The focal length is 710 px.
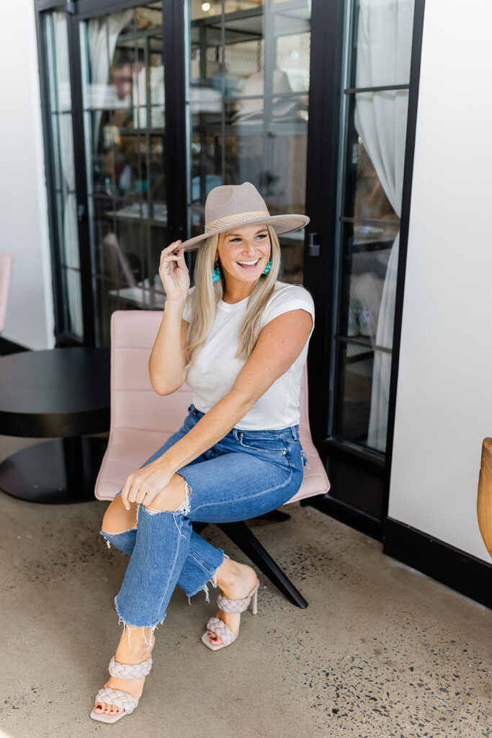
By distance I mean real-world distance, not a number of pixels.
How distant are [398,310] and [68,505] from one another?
1538 millimetres

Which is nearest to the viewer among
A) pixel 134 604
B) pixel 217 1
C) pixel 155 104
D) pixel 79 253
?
pixel 134 604

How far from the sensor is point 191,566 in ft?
6.31

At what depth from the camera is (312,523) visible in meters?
2.74

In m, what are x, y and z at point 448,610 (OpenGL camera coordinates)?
(0.63, -0.75, -2.21)

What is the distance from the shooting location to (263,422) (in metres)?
2.00

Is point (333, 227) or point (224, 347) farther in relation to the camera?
point (333, 227)

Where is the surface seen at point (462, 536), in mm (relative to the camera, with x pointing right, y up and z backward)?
(685, -531, -2250)

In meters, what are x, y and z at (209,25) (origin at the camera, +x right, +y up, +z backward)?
(-0.16, 1.49, -3.07)

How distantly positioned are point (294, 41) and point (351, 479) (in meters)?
1.67

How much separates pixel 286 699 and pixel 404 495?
0.84m

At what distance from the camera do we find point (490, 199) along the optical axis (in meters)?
1.99

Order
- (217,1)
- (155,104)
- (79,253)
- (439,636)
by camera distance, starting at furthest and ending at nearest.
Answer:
(79,253) > (155,104) > (217,1) > (439,636)

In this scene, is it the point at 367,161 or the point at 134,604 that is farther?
the point at 367,161

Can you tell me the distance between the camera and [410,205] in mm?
2232

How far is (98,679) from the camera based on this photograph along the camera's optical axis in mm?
1900

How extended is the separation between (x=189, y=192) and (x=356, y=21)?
1.24 metres

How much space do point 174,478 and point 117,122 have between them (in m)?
2.67

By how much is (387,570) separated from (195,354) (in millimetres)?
1034

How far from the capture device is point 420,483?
2.36m

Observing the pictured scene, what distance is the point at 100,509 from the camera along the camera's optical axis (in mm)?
2848

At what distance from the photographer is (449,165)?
2082 millimetres
